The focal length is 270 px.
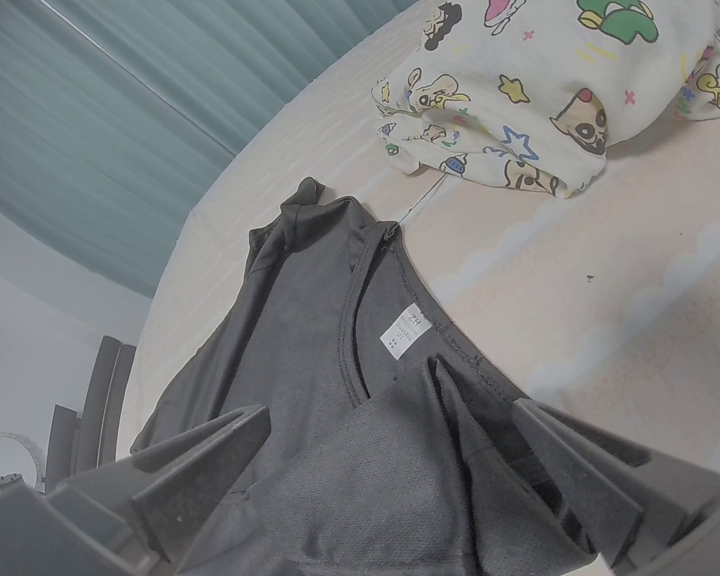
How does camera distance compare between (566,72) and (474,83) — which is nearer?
(566,72)

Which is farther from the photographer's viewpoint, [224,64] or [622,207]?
[224,64]

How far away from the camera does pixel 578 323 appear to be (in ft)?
0.339

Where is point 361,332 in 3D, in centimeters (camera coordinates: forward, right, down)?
(18.2, 0.1, 3.1)

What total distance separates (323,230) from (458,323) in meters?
0.166

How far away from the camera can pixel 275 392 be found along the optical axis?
211 millimetres

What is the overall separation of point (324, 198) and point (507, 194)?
214 mm

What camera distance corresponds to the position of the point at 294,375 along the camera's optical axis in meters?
0.205

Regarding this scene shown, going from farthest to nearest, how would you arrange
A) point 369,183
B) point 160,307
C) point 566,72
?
1. point 160,307
2. point 369,183
3. point 566,72

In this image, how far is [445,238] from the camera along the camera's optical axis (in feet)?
0.574

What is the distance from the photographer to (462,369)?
0.130 metres

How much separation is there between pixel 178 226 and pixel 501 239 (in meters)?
2.146

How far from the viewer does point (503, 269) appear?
14.0 centimetres

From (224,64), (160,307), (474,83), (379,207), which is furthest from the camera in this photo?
(224,64)

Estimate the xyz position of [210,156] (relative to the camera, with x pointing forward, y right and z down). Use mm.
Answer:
(1380, -905, -766)

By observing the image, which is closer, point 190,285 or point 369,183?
point 369,183

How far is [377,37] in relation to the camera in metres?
0.679

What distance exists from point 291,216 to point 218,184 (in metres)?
1.030

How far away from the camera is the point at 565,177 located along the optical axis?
0.117m

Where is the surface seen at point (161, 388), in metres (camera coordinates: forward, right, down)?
(0.431, -0.379, 0.192)

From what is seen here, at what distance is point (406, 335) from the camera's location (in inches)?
6.25

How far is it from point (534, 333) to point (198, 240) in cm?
83.7

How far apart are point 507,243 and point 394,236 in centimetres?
8.4
